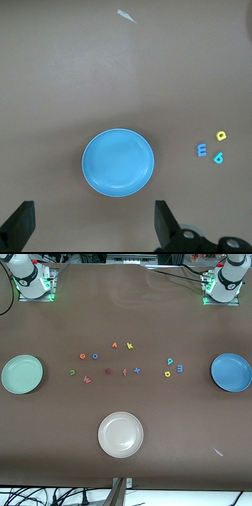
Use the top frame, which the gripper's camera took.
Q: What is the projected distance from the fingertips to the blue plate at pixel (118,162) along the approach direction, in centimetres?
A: 40.5
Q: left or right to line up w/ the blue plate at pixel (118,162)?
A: right
